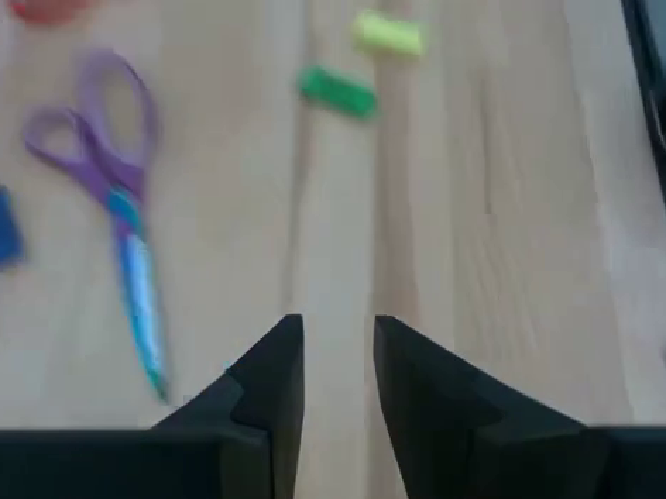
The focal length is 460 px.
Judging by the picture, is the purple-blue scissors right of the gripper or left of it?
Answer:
left
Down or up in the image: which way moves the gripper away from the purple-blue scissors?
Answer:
down
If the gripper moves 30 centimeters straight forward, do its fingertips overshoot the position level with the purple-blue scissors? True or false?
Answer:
true
